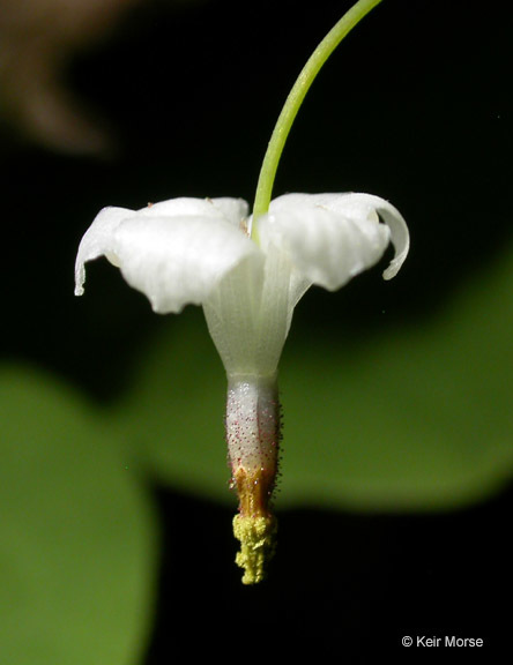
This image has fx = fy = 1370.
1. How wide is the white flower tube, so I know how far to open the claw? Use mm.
That'd be about 9mm.
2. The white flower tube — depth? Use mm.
Looks like 39mm.
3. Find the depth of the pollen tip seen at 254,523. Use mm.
It's roughly 39mm from the lens.
